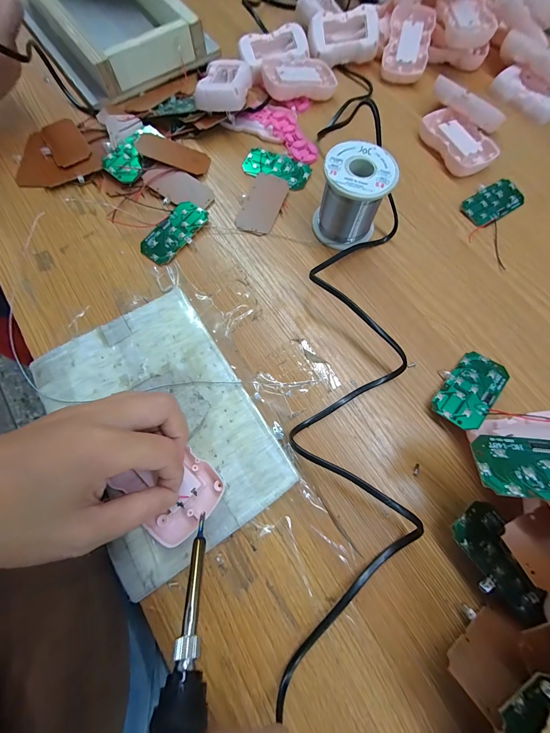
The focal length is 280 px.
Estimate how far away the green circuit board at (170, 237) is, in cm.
28.4
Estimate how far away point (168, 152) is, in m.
0.309
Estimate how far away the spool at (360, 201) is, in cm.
26.7
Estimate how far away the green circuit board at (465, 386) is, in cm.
23.7
